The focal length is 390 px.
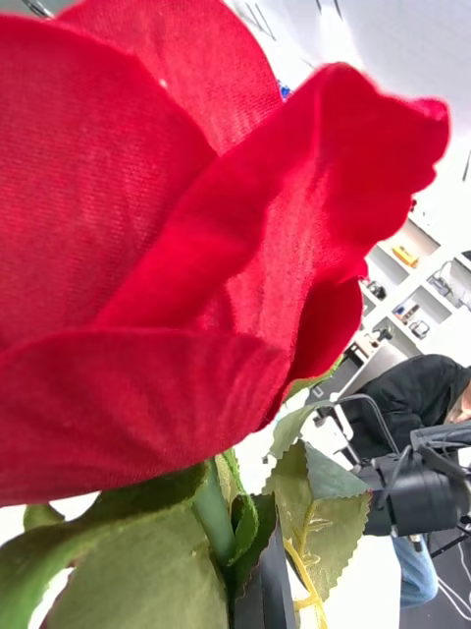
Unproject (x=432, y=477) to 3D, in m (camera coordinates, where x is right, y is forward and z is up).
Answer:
(0.222, 0.426, -0.182)

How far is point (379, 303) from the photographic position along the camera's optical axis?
5.50m

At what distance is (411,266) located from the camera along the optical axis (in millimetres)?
5327

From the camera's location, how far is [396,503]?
0.42 metres

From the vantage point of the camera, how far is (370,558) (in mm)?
795

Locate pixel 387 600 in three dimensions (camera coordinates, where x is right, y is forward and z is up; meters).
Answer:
(0.295, 0.729, -0.549)

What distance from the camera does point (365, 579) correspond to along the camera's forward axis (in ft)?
2.41

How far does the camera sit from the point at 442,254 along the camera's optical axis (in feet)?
16.91

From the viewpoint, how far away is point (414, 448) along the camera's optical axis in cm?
45.8

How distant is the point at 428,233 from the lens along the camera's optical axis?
17.072 feet

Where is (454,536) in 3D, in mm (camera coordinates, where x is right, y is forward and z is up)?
(1580, 2716, -1581)

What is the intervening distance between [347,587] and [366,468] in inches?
14.73

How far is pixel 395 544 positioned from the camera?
0.93 metres
